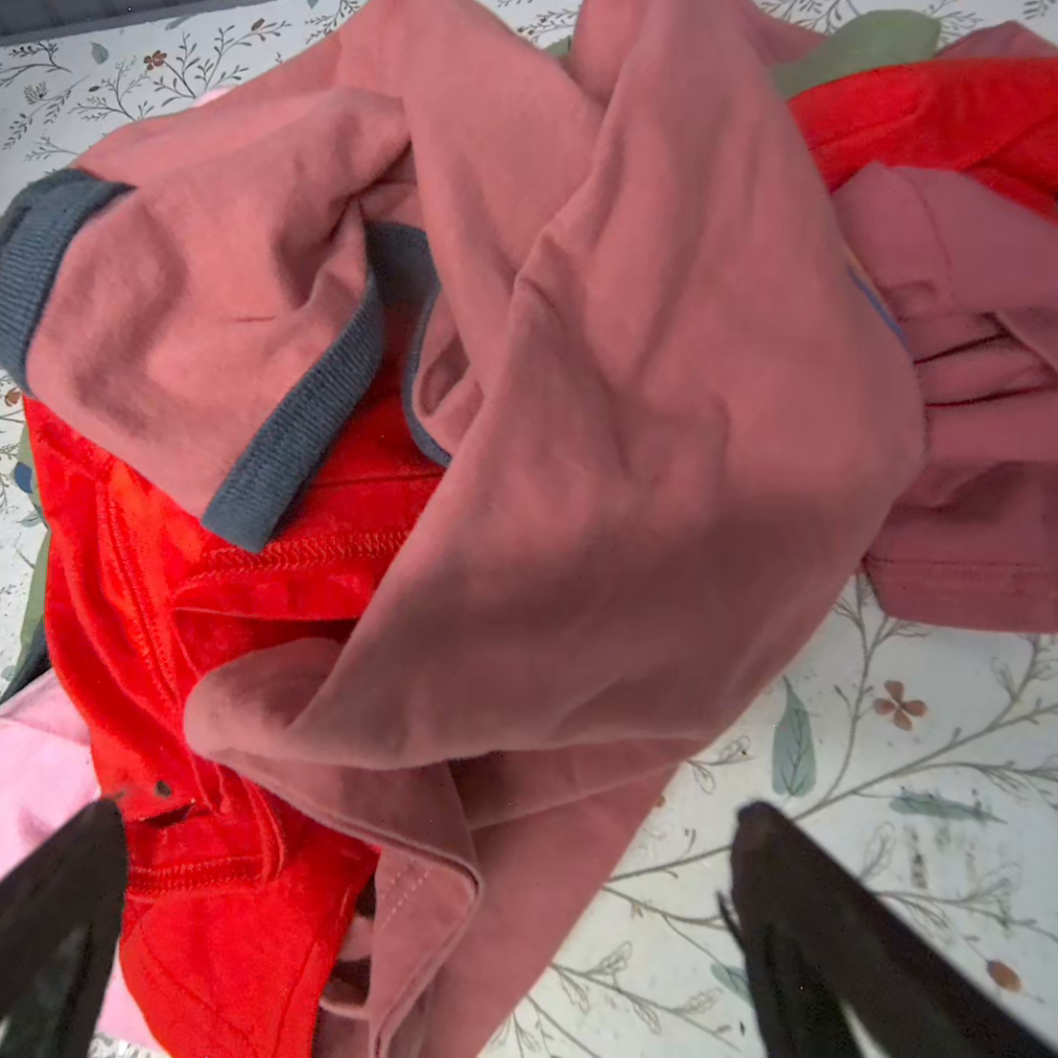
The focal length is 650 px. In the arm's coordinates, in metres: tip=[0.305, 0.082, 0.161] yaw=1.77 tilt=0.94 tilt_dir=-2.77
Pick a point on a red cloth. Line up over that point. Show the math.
Red cloth: pixel (248, 880)
Where the gripper would land: (513, 821)
Offset right in the image ≈ -0.074 m
Offset up in the image ≈ -0.013 m
Image right, in the arm's axes = (cos(yaw), sin(yaw)) = (cos(1.77), sin(1.77)) = (-0.198, 0.980)
Image up, in the arm's axes = (-sin(yaw), cos(yaw)) = (-0.980, -0.198)
Move = offset right × image right + offset up × image up = -0.074 × (-0.198, 0.980) + (-0.013) × (-0.980, -0.198) = (0.027, -0.070) m
Target = tip + move = (0.305, 0.082) + (0.027, -0.070) = (0.332, 0.012) m
Distance to move = √(0.027² + (-0.070)²) = 0.075 m
Lined up before the move (within 0.02 m)? 0.075 ≥ 0.02, so no
